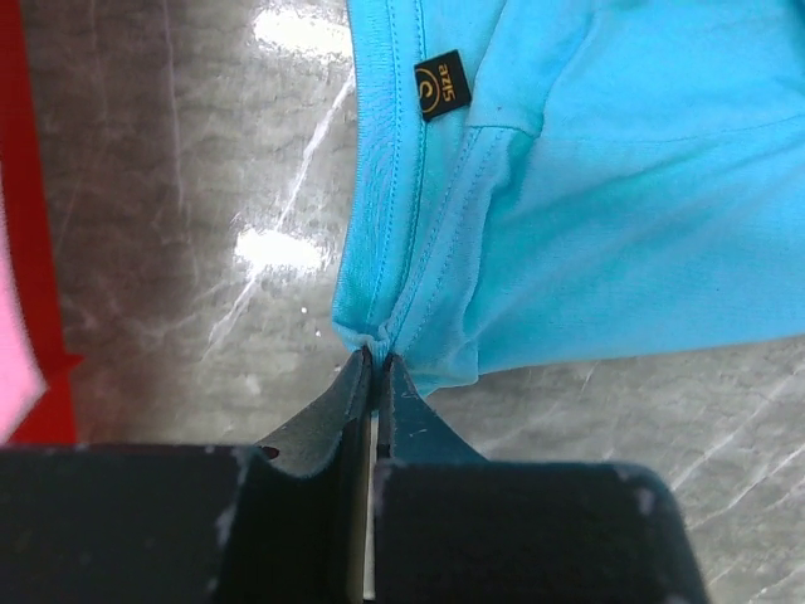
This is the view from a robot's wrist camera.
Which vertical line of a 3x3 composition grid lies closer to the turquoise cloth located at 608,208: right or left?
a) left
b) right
b
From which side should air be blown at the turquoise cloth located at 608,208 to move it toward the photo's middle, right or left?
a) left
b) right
b
